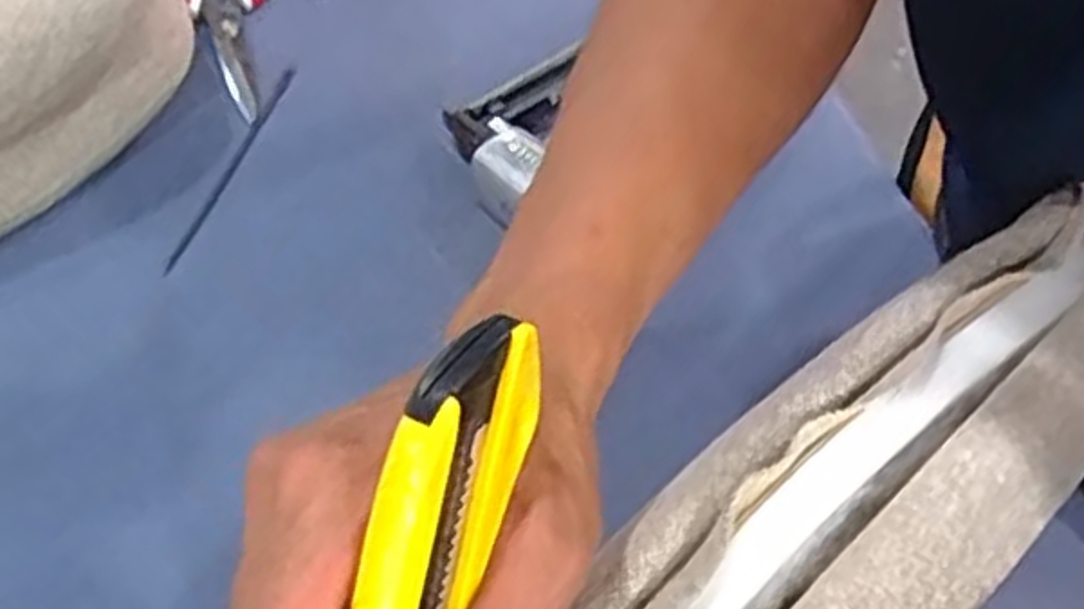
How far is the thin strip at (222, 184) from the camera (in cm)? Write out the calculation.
Opposite edges: (292, 68), (165, 274)
Physical span: about 14.0 cm
Span in pixels = sqrt((292 - 165)^2 + (274 - 68)^2) = 242 px
Focal length: about 1100 px
Distance from the camera = focal length * physical span / span in pixels = 1100 * 14.0 / 242 = 63.6 cm
